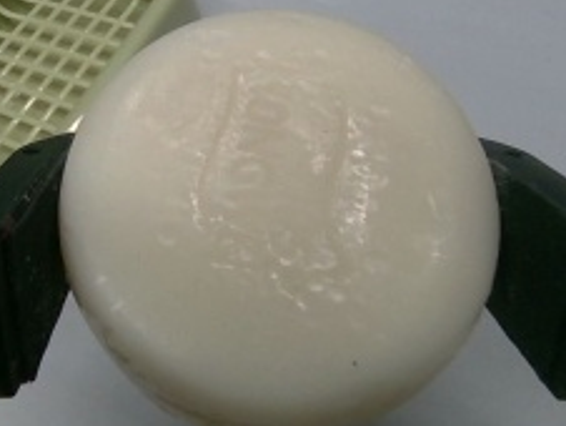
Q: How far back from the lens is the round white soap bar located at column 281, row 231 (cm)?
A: 7.2 cm
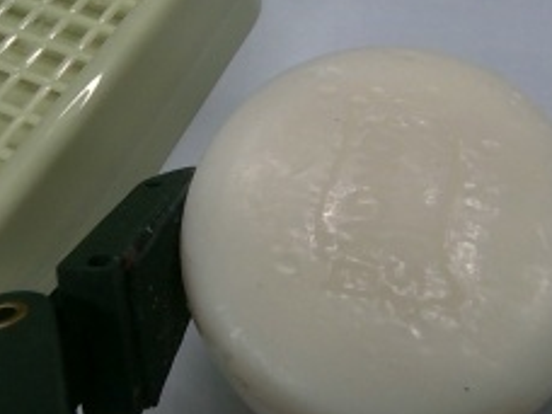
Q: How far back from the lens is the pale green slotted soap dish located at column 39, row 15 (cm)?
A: 13.4 cm
